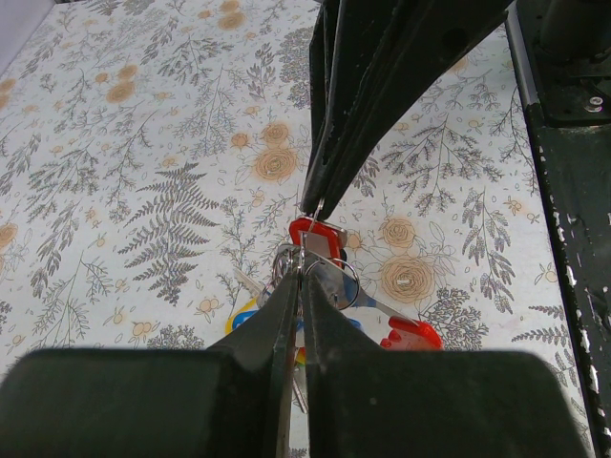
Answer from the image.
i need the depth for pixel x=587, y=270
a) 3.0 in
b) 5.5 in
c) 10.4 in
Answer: c) 10.4 in
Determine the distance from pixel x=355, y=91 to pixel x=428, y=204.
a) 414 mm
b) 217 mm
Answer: b) 217 mm
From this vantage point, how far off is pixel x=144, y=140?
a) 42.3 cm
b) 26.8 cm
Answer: a) 42.3 cm
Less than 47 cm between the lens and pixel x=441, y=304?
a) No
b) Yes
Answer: b) Yes
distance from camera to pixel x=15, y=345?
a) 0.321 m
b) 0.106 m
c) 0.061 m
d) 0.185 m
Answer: a) 0.321 m
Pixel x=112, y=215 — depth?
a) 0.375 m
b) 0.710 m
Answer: a) 0.375 m
